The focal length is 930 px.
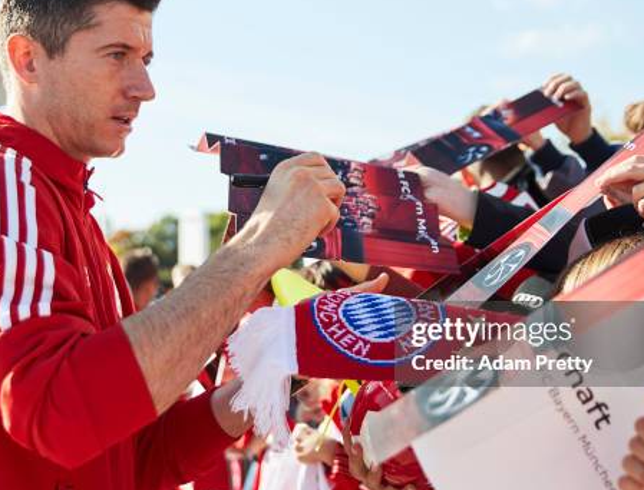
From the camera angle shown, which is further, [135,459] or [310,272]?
[310,272]

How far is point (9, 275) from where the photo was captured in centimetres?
165

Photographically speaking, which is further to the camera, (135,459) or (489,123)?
(489,123)

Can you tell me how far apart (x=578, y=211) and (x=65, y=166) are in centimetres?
121

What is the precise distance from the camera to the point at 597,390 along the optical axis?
151 centimetres

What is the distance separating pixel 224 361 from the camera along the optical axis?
2.73 m

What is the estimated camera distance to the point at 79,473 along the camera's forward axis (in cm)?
191

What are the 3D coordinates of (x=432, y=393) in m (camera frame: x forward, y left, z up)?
(1.42, -0.17, -0.23)

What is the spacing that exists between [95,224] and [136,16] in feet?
1.83

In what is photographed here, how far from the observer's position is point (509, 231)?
2.46m

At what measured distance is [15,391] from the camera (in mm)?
1561

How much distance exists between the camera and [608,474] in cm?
152

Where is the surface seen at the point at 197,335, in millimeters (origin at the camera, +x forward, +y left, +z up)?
(1683, 226, -165)

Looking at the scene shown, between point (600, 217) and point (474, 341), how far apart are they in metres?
0.61

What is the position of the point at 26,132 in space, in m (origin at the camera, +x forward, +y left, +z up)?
(2.06, 0.66, 0.25)

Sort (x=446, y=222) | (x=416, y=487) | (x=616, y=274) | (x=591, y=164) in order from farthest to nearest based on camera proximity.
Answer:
(x=591, y=164), (x=446, y=222), (x=416, y=487), (x=616, y=274)

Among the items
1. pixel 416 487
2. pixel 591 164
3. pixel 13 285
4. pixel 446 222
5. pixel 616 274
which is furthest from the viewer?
pixel 591 164

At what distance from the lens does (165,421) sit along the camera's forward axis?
8.08ft

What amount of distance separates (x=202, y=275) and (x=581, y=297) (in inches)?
27.1

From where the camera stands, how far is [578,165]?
3730mm

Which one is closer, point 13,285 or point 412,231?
point 13,285

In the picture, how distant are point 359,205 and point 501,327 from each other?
60 cm

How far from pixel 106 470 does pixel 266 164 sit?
78cm
